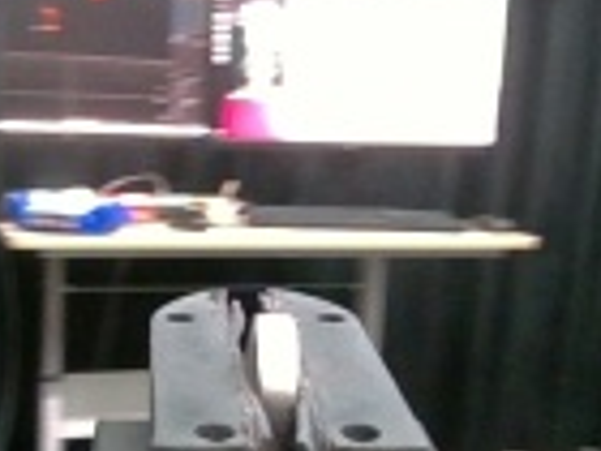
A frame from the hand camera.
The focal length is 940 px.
Depth ordering question: the surface at [62, 410] in front of the surface at [598, 354] relative to the camera? (yes/no) yes
From where this photo was taken, how far away is the surface at [79, 311] (feet)? Reply in plain English. Relative to the camera, the surface at [79, 311] sits at a depth of 6.8 feet.
Depth of the surface at [500, 165] minus depth of the surface at [358, 375] (feet)? Reply in plain English. In this image, the surface at [500, 165] is behind the surface at [358, 375] by roughly 8.0 feet.
Is the surface at [83, 350] nearer than 4.9 feet to the camera or not? (yes/no) no
Work out how far the surface at [452, 92] is from the camera's viewpoint. Report lengths in feet. Reply in plain English. The photo places the surface at [452, 92] at a depth of 6.8 feet.
